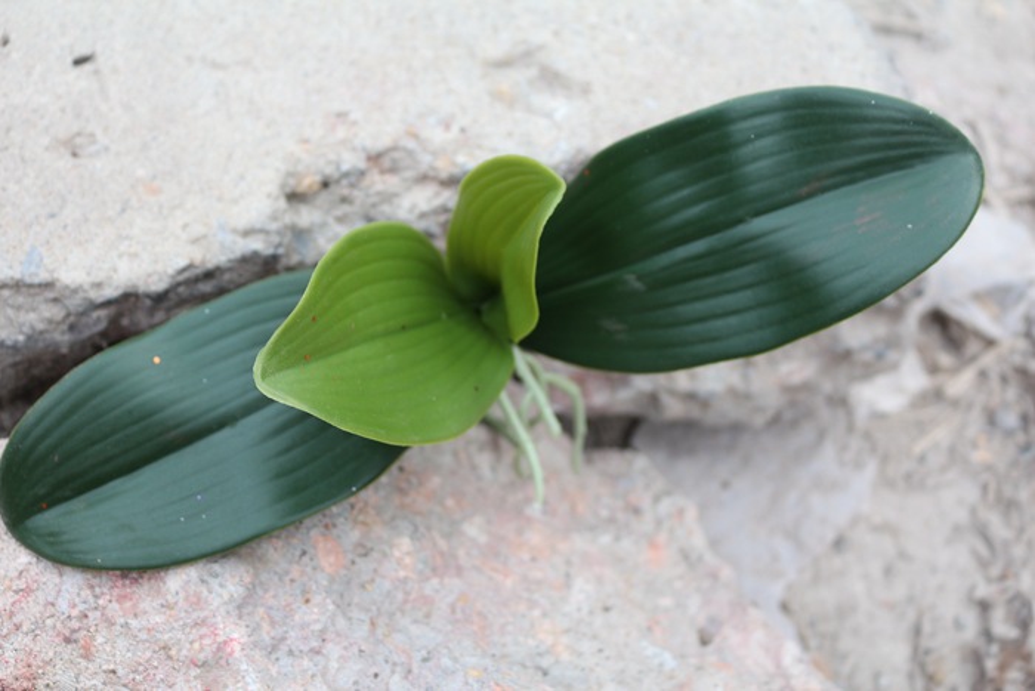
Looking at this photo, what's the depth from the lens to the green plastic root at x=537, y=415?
Depth: 51.8 cm.

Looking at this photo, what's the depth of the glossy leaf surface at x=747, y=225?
Depth: 44.3 cm.

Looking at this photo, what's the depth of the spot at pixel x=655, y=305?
Depth: 45.4 cm.

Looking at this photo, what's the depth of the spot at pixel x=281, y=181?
Depth: 48.4 cm.

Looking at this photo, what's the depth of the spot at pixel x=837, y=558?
Depth: 57.2 cm.

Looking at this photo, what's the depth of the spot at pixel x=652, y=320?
Depth: 45.5 cm.

